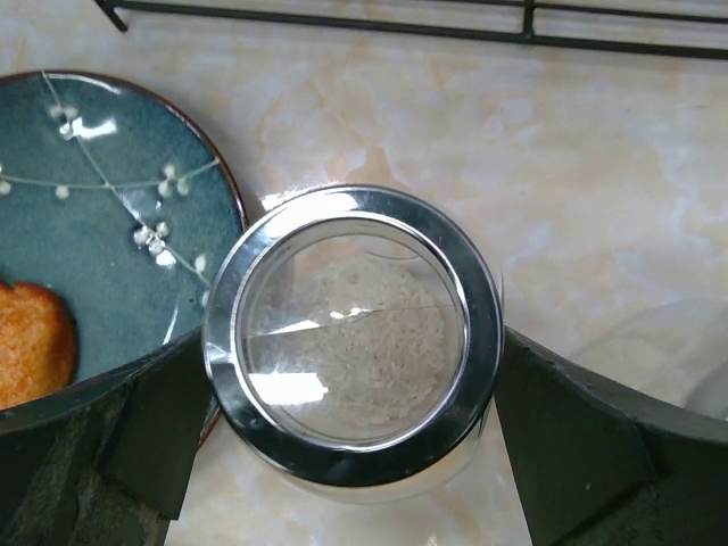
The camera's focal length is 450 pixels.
Prompt: Between the point at (146, 415) and the point at (309, 151), what's closest to the camera?
Response: the point at (146, 415)

Prompt: How far do you reckon the point at (654, 353) is from the point at (257, 342)? Use cm. No need to be exact. Write numbers in words.
Response: eighteen centimetres

Prompt: Which has more distance from the camera: the point at (654, 353) or the point at (257, 342)?
Response: the point at (654, 353)

Prompt: What depth does the camera see the point at (501, 224) at? Use cm. No need to be exact. Write numbers in words.
Response: twenty-one centimetres

Prompt: Is the point at (443, 440) more distant from the camera than 15 centimetres? (yes/no)
Response: no

Prompt: How far from the camera would you say the point at (117, 471) is? Use cm. No need to be exact. Write numbers in words.
Response: nine centimetres

